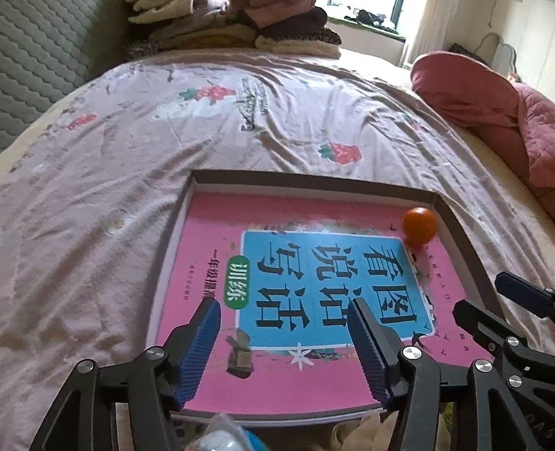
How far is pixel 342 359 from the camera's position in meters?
0.162

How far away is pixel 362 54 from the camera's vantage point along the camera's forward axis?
3.892 feet

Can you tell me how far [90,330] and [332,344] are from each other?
0.631 ft

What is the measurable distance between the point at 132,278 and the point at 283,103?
0.400 metres

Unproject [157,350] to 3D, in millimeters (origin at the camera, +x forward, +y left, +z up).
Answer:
(74, 42, -42)

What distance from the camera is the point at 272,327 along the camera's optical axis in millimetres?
177

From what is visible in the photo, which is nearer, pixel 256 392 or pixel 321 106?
pixel 256 392

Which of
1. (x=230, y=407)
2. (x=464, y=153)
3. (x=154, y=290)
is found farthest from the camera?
(x=464, y=153)

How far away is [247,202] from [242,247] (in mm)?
59

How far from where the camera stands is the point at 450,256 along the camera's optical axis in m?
0.241

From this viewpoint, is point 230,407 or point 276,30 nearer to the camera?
point 230,407

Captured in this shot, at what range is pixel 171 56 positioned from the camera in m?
0.675

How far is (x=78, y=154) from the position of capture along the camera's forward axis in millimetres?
296

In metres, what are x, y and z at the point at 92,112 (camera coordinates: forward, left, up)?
(0.385, 0.379, 0.234)

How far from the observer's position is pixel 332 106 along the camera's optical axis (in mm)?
470

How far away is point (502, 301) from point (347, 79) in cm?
65.9

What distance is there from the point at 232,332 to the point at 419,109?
26.14 inches

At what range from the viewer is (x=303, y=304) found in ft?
0.633

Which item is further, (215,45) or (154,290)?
(215,45)

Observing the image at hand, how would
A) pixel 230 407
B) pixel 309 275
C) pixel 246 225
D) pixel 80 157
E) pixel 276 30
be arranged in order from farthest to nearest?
pixel 276 30 → pixel 80 157 → pixel 246 225 → pixel 309 275 → pixel 230 407

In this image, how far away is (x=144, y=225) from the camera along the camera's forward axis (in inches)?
9.06

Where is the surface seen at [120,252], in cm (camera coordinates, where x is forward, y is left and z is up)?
(20.4, 14.5, -2.4)

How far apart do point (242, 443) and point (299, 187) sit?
9.41 inches
